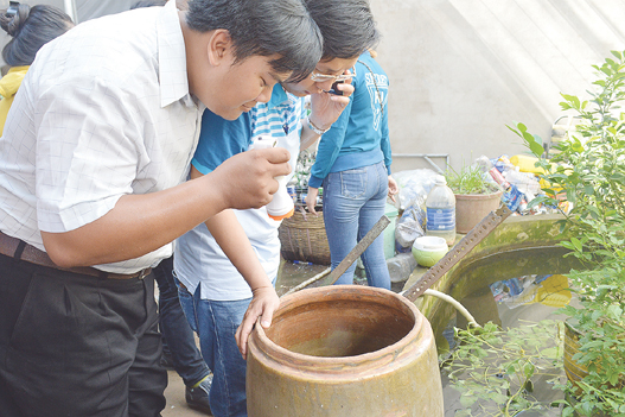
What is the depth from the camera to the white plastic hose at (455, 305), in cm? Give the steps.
Opposite edges: (426, 289), (480, 325)
Real size across the view ~ 33.7 cm
Size in the image = sqrt((480 - 426)**2 + (325 - 289)**2) = 65 px
Focal length ~ 470 px
Distance = focal length * real size / size in the image = 470 * 33.7 / 65 = 243.7 cm
